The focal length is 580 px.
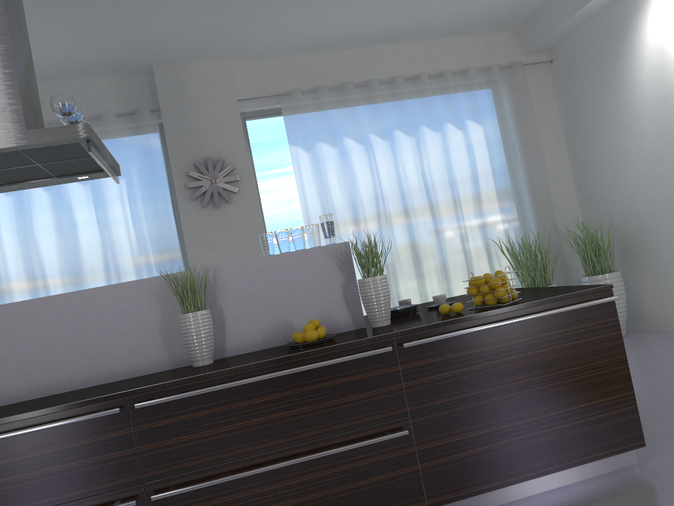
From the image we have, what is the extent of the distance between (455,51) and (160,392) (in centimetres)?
544

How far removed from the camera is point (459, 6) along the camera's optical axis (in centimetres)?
573

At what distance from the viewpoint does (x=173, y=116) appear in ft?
18.7

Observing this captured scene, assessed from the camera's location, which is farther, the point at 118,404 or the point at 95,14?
the point at 95,14

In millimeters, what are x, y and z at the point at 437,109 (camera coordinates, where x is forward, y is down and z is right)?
(6313, -1548, 1086)

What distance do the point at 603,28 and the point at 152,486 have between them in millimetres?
5760

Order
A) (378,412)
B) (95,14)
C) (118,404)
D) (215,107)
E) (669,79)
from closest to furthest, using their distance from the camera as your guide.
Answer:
1. (118,404)
2. (378,412)
3. (95,14)
4. (669,79)
5. (215,107)

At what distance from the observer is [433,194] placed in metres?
6.27

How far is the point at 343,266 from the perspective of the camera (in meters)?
2.97

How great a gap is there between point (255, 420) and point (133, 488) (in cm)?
52

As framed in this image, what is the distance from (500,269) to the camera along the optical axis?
634cm

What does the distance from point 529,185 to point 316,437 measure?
16.1ft

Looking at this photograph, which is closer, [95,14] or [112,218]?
[95,14]

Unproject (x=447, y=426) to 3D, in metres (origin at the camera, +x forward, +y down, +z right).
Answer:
(2.52, 0.75, 0.48)

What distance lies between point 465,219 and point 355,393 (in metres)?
4.20

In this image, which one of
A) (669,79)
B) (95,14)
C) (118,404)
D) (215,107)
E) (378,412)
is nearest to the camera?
(118,404)

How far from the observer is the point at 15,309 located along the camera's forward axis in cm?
265

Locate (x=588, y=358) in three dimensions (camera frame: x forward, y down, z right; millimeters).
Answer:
(2674, 484, 1150)

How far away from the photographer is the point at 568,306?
268cm

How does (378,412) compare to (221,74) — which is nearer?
(378,412)

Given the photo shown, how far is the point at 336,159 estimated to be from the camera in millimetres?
6026

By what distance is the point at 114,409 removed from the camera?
222 centimetres

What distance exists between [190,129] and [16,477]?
4.09 meters
